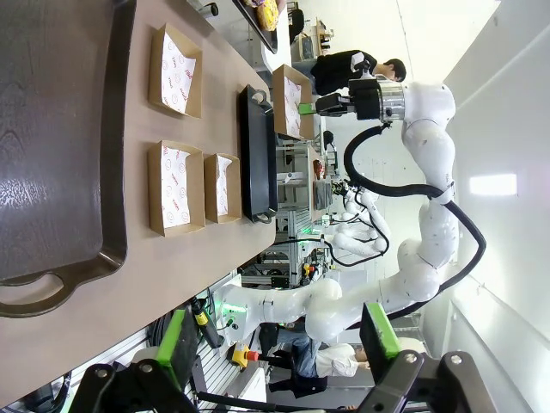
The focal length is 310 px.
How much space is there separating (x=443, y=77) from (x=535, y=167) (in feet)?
8.146

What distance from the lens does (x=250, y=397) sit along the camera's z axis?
107.7 centimetres

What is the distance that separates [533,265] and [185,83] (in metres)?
2.586

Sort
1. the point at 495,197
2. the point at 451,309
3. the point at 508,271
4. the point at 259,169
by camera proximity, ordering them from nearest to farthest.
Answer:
1. the point at 259,169
2. the point at 508,271
3. the point at 495,197
4. the point at 451,309

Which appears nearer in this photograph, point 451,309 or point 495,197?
point 495,197

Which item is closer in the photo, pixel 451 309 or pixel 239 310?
pixel 239 310

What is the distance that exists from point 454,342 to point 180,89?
4.200 m

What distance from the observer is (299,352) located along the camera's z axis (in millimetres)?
2968

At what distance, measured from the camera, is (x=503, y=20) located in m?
1.787

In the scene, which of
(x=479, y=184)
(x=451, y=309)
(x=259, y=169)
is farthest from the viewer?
(x=451, y=309)

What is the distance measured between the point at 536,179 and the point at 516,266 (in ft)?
2.558

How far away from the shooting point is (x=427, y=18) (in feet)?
10.485

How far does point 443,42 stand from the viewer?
3307 mm

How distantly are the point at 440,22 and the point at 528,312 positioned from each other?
3543 mm

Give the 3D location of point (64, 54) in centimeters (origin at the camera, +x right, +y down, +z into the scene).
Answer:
(-23.8, -17.7, 26.4)

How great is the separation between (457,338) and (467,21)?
4.049 m

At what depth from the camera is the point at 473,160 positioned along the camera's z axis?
2.990 meters

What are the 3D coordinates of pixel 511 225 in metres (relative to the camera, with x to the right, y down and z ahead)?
(2.088, 0.131, 2.183)

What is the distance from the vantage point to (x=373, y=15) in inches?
139.33

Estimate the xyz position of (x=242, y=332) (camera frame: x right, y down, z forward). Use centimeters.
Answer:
(-11.2, 42.3, 102.5)

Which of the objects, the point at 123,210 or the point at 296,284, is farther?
the point at 296,284

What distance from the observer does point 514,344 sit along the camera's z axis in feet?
6.195

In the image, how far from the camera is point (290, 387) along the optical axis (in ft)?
9.747
